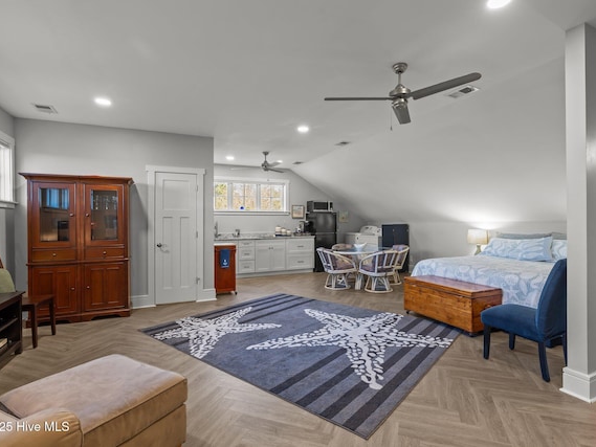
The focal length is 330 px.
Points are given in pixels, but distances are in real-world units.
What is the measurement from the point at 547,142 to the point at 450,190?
2.08 m

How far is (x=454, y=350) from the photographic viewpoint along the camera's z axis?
126 inches

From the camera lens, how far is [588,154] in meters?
2.26

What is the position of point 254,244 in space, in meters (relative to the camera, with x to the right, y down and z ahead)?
(-1.00, 0.48, 7.65)

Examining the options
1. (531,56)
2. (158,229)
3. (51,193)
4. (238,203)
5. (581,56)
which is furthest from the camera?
(238,203)

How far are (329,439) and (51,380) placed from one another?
1507 mm

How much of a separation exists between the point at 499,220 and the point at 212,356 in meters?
5.66

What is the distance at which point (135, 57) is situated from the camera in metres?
2.89

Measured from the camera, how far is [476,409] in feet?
7.12

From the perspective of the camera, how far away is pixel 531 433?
1.90 m

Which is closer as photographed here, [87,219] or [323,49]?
[323,49]

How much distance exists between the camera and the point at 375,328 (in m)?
3.88

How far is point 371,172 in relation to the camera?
6815mm

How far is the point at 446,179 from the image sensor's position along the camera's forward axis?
230 inches

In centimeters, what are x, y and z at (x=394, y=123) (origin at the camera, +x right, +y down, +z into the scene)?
(141, -146, 480)

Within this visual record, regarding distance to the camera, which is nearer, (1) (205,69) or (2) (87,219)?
(1) (205,69)

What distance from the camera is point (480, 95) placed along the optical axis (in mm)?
3801

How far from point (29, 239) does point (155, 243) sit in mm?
1471

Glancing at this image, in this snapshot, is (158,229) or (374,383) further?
(158,229)

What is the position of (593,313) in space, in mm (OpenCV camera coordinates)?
(2098, 639, 2293)

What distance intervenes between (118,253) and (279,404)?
3304mm

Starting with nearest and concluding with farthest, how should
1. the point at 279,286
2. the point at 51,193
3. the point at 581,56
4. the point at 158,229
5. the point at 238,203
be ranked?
1. the point at 581,56
2. the point at 51,193
3. the point at 158,229
4. the point at 279,286
5. the point at 238,203

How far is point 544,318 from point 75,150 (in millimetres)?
5769
